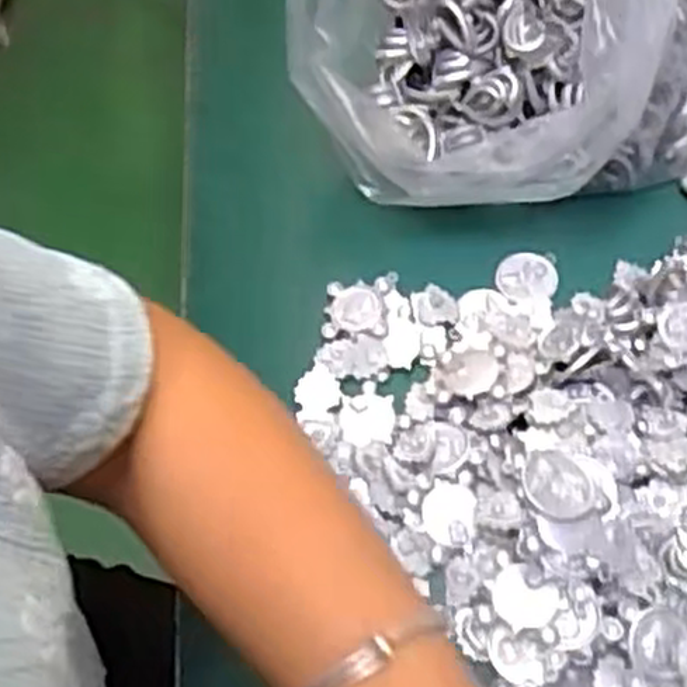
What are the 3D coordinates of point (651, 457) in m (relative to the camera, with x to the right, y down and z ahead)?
(0.126, 0.046, 0.416)

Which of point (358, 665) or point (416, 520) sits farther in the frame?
point (416, 520)

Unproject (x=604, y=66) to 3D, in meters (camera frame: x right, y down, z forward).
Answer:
(0.116, -0.122, 0.435)

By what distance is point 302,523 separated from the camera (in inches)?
12.81

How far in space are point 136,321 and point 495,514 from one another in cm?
16.6

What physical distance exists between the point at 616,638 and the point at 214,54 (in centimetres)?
35.6

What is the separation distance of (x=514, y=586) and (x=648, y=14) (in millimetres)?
241

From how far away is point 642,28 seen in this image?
0.417 metres

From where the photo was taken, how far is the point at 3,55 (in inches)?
73.21

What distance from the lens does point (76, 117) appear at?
192.2cm

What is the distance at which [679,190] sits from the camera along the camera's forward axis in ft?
1.638

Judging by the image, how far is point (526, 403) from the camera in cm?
43.2

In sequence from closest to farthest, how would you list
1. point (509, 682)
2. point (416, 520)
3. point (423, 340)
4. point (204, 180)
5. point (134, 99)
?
point (509, 682) → point (416, 520) → point (423, 340) → point (204, 180) → point (134, 99)

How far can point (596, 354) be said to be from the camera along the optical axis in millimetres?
433

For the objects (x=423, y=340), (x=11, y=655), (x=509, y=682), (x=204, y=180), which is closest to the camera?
(x=11, y=655)

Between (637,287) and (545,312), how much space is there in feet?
0.147

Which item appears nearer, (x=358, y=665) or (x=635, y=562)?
(x=358, y=665)

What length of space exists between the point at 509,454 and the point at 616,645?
0.084 m

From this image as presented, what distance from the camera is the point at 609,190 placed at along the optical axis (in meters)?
0.511

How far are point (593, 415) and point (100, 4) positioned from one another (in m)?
1.591

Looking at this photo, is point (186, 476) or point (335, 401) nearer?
point (186, 476)

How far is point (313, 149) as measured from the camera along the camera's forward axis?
0.542m

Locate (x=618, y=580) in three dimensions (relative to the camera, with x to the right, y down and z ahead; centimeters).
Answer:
(10.3, 8.8, 38.4)
